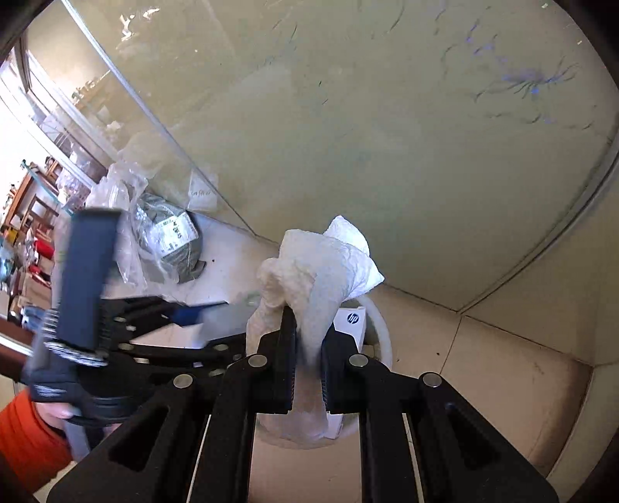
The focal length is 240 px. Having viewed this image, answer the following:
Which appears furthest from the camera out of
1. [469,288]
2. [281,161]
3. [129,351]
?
[469,288]

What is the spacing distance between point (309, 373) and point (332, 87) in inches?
5.13

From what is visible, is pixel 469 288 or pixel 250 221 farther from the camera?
pixel 250 221

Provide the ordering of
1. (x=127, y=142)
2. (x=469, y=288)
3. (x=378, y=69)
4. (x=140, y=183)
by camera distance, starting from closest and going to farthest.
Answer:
1. (x=378, y=69)
2. (x=469, y=288)
3. (x=127, y=142)
4. (x=140, y=183)

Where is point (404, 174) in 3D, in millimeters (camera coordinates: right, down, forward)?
(57, -46, 120)

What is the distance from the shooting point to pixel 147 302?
17.4 centimetres

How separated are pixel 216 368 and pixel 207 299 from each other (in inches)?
14.78

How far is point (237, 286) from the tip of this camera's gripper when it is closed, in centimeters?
35.1

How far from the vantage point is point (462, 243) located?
14.3 cm

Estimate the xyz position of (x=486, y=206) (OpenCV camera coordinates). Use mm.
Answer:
(101, -27, 101)

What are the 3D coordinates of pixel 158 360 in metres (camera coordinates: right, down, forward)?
(-0.081, 0.059, 0.108)

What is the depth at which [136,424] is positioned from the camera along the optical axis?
41mm

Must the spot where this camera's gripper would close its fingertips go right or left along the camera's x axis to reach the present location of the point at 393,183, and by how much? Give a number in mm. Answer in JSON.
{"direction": "right", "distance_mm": 53}

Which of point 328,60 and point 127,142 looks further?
point 127,142

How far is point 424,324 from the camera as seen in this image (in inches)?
11.55

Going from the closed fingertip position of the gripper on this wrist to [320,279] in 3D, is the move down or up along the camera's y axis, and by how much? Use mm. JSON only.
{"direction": "up", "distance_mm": 26}

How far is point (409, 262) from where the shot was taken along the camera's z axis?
0.729 ft

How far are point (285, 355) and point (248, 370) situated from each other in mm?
15

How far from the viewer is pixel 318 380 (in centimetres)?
9.8

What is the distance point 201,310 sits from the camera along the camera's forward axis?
0.189 meters

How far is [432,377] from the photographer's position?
62 millimetres

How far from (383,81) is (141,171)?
49.1 cm

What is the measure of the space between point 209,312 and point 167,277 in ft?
1.052

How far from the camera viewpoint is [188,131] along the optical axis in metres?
0.182

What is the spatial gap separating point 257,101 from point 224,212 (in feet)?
0.944

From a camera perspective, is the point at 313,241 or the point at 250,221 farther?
the point at 250,221

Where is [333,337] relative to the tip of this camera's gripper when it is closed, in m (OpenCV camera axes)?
(0.012, -0.003, -0.034)
